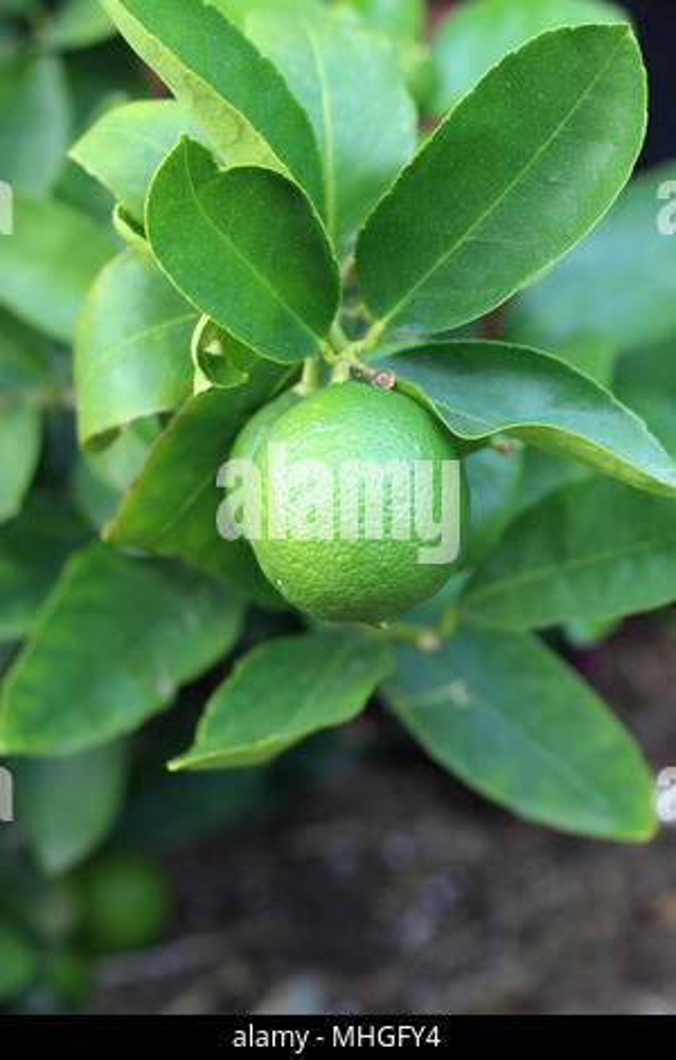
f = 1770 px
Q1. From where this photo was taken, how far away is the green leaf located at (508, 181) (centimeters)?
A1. It's 38.7 cm away.

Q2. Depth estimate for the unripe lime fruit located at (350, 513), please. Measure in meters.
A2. Close to 0.360 m.

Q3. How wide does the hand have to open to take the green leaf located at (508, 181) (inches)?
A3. 1.5 in

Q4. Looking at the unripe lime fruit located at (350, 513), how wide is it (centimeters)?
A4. roughly 4.9 cm

